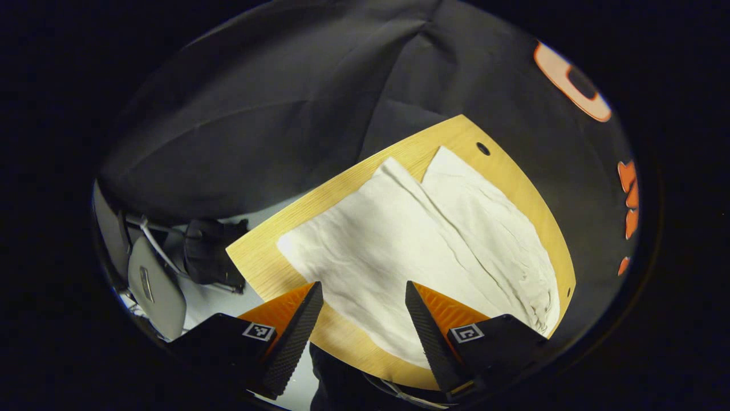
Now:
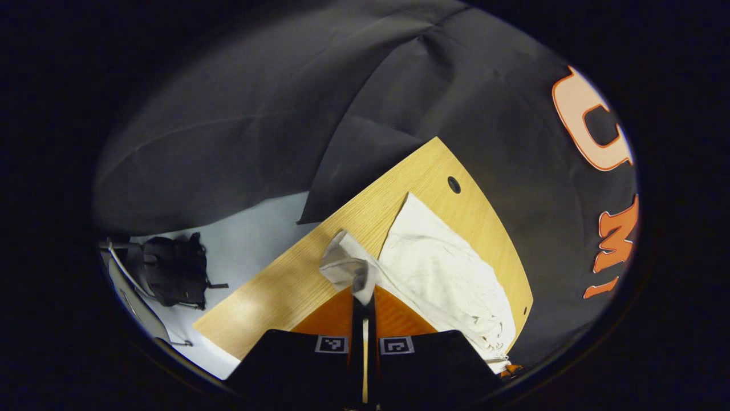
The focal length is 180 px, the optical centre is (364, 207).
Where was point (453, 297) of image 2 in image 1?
[497, 238]
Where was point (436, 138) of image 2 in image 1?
[461, 115]
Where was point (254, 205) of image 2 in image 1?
[302, 192]
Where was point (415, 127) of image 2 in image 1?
[440, 106]
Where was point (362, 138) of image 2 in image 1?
[398, 119]
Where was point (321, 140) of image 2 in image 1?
[362, 125]
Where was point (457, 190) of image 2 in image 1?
[487, 153]
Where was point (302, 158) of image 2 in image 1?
[347, 143]
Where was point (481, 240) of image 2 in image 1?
[516, 197]
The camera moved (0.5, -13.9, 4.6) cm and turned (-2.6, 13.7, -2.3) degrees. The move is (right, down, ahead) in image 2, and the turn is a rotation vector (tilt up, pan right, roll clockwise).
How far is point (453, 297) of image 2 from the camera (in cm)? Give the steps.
In image 1: (497, 238)
Lens distortion: too large to triangulate
Depth ≈ 28.4 cm
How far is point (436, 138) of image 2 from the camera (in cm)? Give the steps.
In image 1: (461, 115)
Lens distortion: too large to triangulate
Depth ≈ 50.9 cm
